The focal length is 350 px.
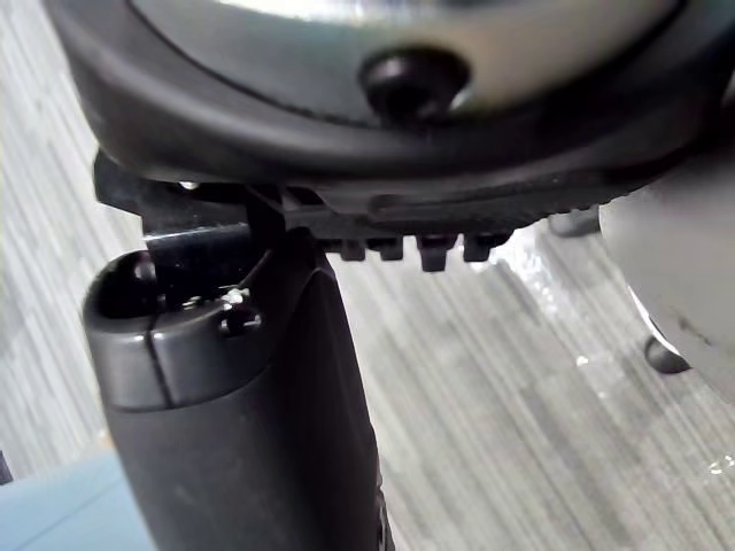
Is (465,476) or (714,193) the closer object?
(714,193)

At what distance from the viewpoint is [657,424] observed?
0.59 metres

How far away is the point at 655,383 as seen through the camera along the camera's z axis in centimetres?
58.5

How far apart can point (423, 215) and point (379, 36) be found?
0.04 m

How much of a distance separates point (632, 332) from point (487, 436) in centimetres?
31.2

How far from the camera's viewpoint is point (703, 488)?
587 mm

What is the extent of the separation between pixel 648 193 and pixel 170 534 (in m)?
0.15

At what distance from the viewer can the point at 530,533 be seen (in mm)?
648

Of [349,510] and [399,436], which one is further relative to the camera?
[399,436]

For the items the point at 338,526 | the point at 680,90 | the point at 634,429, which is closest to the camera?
the point at 680,90

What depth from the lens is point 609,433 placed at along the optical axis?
0.61m

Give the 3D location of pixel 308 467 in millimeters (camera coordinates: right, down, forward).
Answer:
(-12, 34, 63)

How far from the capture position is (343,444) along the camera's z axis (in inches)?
2.85

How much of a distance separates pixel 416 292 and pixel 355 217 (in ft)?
1.96

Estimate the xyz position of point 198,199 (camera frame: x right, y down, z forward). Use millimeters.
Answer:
(-31, -14, 61)

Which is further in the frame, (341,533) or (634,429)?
(634,429)

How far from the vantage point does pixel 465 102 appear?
50 mm

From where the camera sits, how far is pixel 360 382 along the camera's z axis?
0.09 metres

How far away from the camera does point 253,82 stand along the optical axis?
0.155 feet

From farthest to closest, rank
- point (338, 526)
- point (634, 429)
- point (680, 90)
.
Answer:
1. point (634, 429)
2. point (338, 526)
3. point (680, 90)

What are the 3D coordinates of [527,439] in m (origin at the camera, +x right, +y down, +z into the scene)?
(0.283, 0.293, 0.641)

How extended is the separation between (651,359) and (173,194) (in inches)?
29.05

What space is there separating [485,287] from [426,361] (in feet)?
0.59
